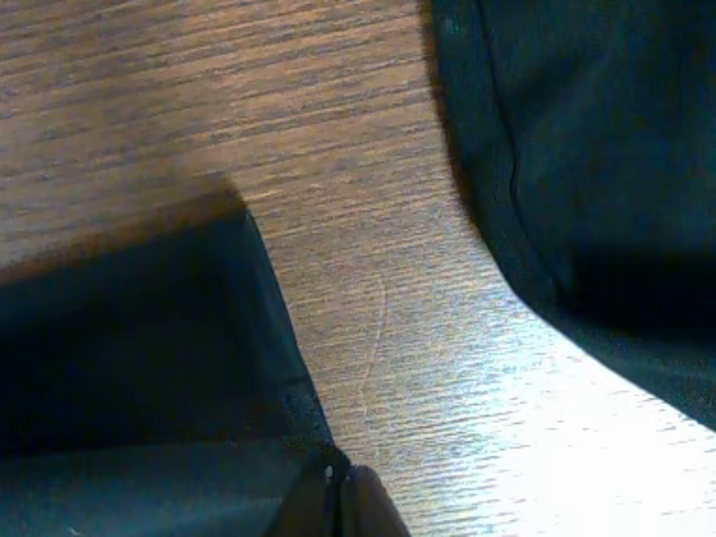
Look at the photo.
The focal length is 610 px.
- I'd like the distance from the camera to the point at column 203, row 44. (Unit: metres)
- approximately 0.139 metres
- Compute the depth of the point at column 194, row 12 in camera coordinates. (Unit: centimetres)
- approximately 13.7 centimetres
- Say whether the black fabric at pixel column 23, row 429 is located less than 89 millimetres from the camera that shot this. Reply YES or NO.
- NO
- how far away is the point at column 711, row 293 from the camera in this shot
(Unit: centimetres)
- approximately 14.8 centimetres
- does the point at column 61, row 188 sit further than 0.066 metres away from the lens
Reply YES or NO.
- YES
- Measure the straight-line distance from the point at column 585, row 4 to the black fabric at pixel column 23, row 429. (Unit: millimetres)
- approximately 177 millimetres
